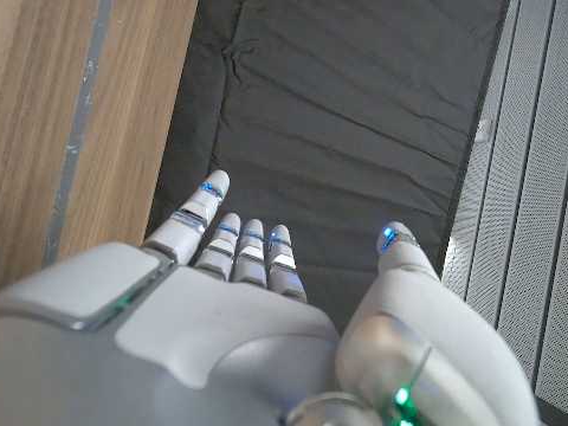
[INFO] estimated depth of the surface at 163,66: 38.3 centimetres.
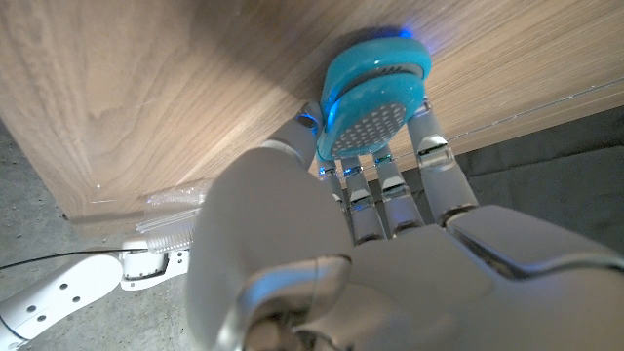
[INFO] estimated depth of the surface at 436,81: 16.0 centimetres.
